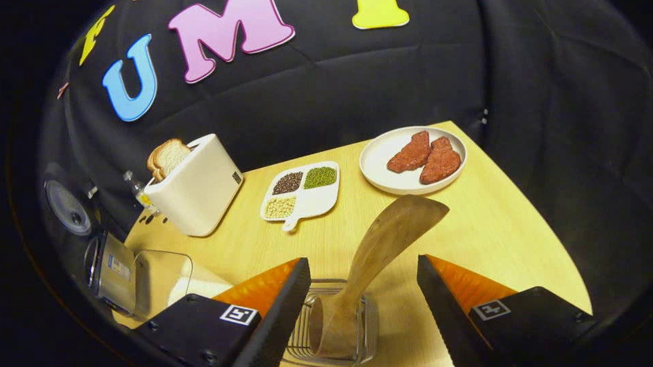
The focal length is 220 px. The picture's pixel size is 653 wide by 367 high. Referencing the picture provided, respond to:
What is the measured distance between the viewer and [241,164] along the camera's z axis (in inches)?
26.53

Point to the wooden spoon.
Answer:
[378,255]

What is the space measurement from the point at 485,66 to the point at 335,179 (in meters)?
0.641

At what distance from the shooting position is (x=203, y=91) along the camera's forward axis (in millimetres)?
509

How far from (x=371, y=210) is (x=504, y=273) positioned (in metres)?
0.220

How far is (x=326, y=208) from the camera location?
35.3 centimetres

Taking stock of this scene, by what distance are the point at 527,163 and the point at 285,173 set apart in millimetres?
742

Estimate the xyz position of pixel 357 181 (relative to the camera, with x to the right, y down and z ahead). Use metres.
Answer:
(0.056, -0.003, 0.396)

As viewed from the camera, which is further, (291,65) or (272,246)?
(291,65)

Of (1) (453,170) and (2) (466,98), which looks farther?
(2) (466,98)

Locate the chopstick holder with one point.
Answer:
(332, 350)

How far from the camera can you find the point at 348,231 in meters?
0.311

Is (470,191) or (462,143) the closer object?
(470,191)

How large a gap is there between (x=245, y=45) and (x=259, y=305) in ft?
2.026

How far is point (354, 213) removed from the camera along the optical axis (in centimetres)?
33.6

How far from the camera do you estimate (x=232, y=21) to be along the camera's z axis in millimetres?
380

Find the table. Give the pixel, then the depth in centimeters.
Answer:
(508, 235), 19.7 centimeters

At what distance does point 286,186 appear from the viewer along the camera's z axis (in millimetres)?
443

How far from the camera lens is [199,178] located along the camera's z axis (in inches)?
15.63

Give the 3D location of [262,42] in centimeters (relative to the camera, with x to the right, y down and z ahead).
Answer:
(-18.6, -40.6, 43.5)
